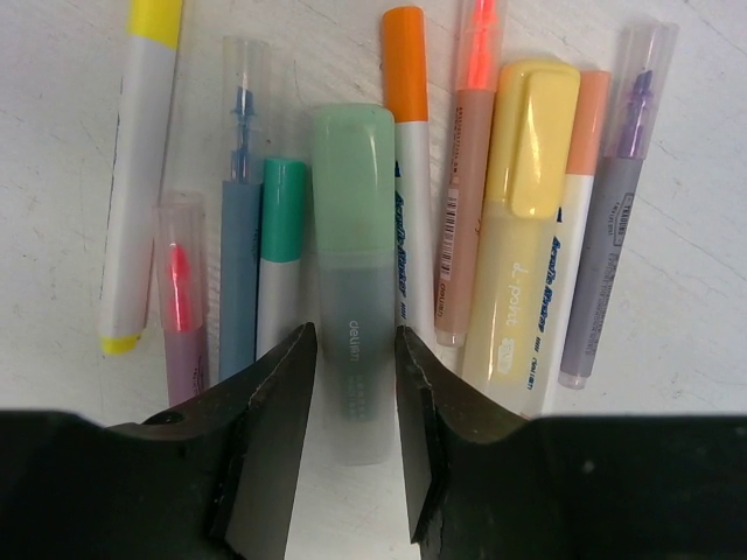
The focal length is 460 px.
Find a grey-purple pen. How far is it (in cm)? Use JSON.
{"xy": [651, 41], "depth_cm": 14.1}
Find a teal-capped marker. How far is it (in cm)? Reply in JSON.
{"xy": [284, 198], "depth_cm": 13.3}
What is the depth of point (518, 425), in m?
0.075
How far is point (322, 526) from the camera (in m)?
0.178
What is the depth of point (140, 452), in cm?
4.3
